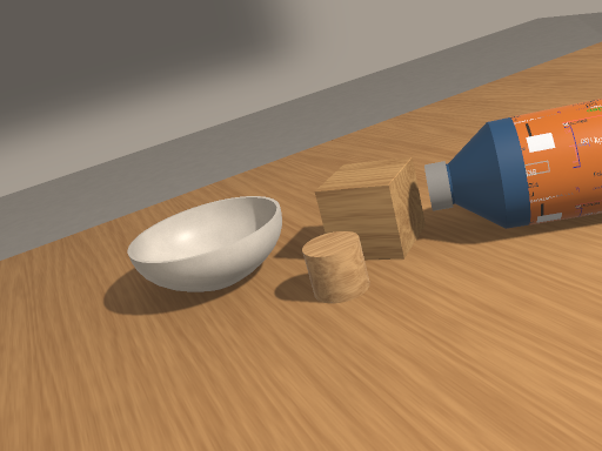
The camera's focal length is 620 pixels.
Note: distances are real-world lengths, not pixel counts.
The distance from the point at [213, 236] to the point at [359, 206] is 132 mm.
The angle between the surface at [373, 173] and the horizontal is 0 degrees.
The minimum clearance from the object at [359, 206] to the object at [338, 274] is 20 mm.
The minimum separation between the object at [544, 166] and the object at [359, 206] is 8 mm.
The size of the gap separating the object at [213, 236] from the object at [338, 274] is 32 mm.
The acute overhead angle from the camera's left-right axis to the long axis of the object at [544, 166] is 9 degrees.
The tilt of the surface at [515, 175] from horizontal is 74 degrees.
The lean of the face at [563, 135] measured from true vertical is 46 degrees.
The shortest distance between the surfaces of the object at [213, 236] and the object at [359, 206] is 27 mm.
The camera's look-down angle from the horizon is 20 degrees.
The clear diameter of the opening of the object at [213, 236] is 101 mm.
